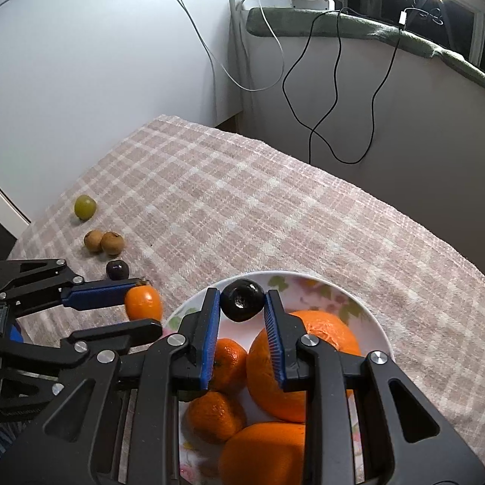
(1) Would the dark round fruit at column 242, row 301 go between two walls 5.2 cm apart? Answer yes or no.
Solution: Yes.
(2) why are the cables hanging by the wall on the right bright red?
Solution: they aren't red, the cables hanging there are black.
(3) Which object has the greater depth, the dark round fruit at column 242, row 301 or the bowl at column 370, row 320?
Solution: bowl
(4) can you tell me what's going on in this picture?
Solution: a gripper with blue-lined jaws holds a dark round fruit over a floral dish of orange citrus, while another gripper holds a small orange fruit and a few more small round fruits sit on a checked tablecloth.
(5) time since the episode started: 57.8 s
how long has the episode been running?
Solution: 57.8 seconds
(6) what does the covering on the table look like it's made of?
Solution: it looks like it's made of woven fabric.
